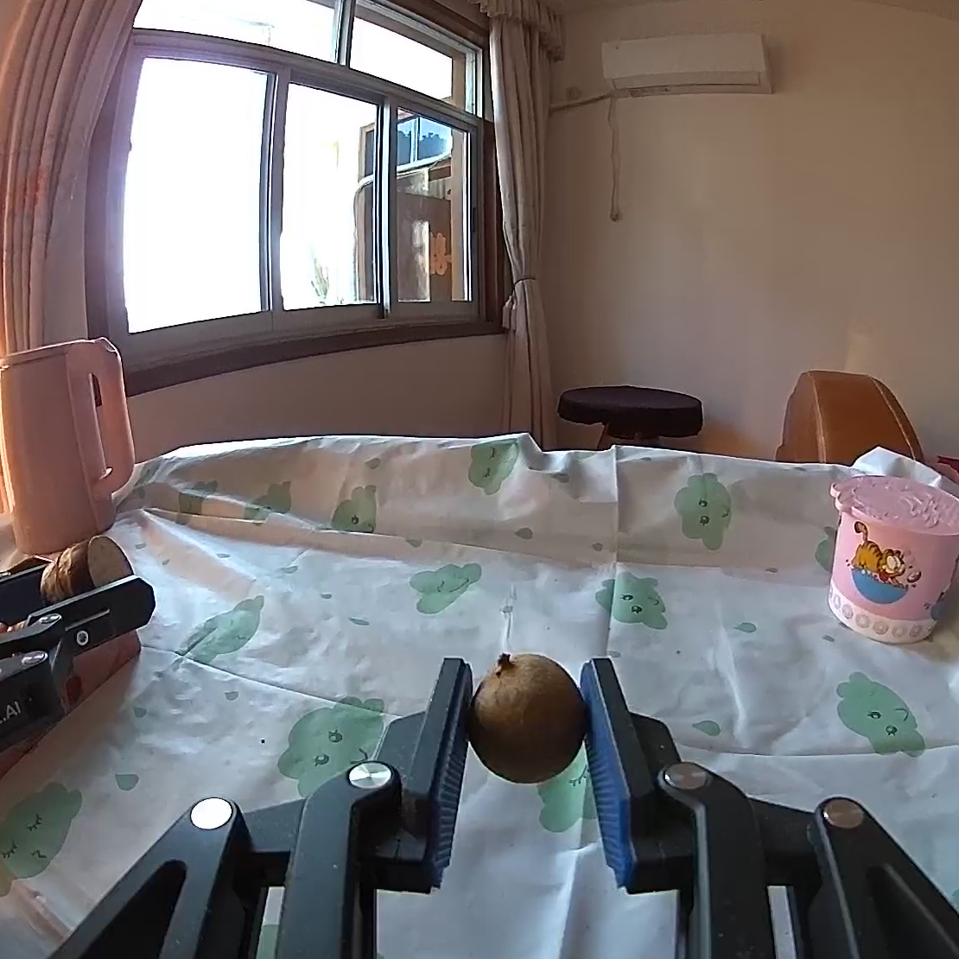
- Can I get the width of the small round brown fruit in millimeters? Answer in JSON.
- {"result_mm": 26}
